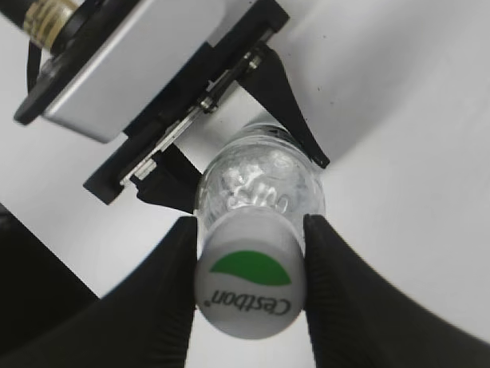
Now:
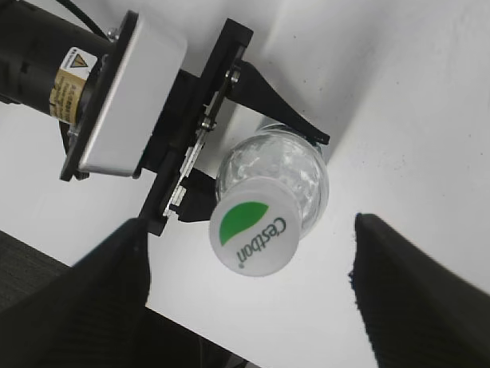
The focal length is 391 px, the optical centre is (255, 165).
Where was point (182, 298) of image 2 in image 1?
[111, 268]
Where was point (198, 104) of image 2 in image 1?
[204, 79]
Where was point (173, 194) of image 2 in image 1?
[140, 165]
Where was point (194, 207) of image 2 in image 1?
[162, 190]
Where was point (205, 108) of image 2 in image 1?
[208, 85]
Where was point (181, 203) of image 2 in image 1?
[146, 178]
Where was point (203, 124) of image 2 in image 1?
[202, 102]
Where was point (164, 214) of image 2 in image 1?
[122, 182]
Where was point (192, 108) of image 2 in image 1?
[196, 81]
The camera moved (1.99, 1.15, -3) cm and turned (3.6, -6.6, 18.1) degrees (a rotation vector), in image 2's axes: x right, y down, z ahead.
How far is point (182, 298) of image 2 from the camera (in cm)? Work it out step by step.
In image 1: (111, 268)
Lens distortion: small
Corrected for the turn = (111, 268) rotated by (-3.6, 6.6, -18.1) degrees = (199, 324)
Parallax in y = 324 − 298 = 26 px
Pixels from centre = 324 − 165 = 159 px
Depth = (focal length × move down − pixels from centre × move ahead) / parallax = (391 × 1.15 − 159 × (-3)) / 26 = (449.65 − (-477)) / 26 = 926.65 / 26 = 35.6 cm
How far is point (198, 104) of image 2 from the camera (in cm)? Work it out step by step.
In image 1: (204, 79)
Lens distortion: small
Corrected for the turn = (204, 79) rotated by (-3.6, 6.6, -18.1) degrees = (229, 118)
Parallax in x = 229 − 198 = 31 px
Pixels from centre = 229 − 255 = -26 px
Depth = (focal length × move right − pixels from centre × move ahead) / parallax = (391 × 1.99 − (-26) × (-3)) / 31 = (778.09 − 78) / 31 = 700.09 / 31 = 22.6 cm
